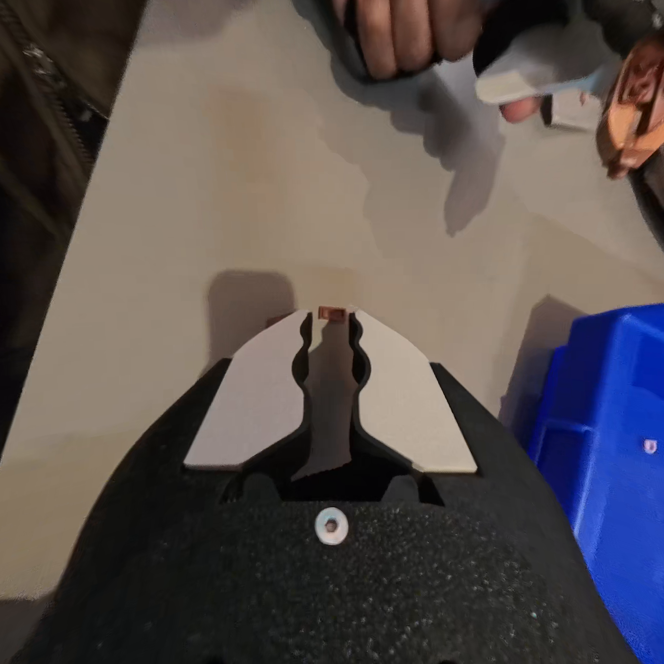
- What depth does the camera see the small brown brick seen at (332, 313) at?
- ~16.6 cm.
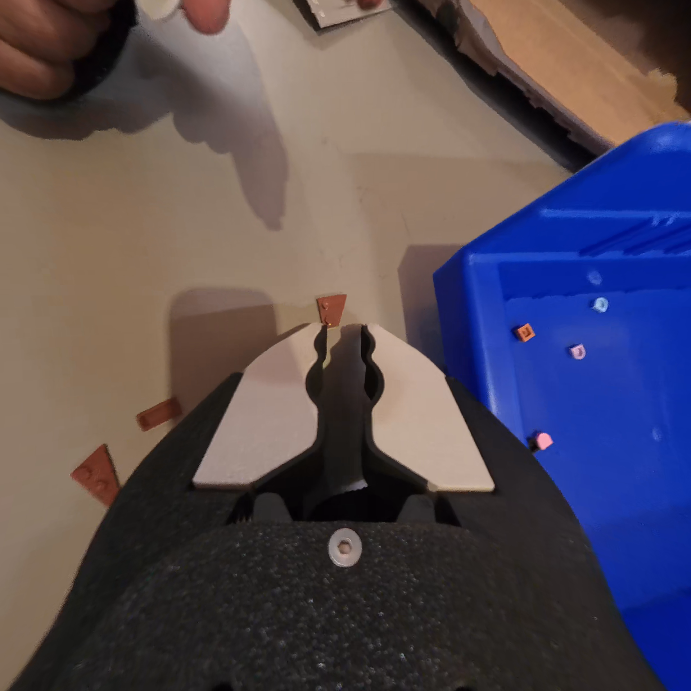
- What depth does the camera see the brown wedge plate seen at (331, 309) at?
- ~14.9 cm.
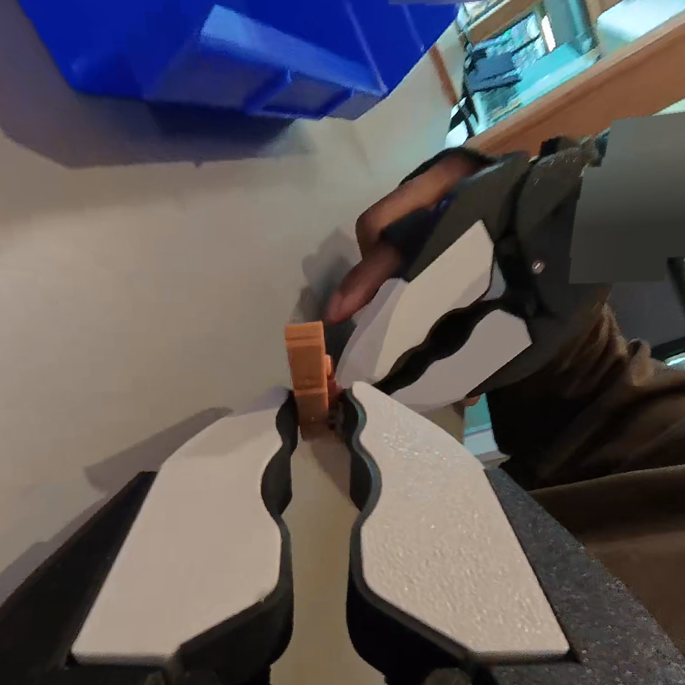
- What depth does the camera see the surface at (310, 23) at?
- ~31.4 cm.
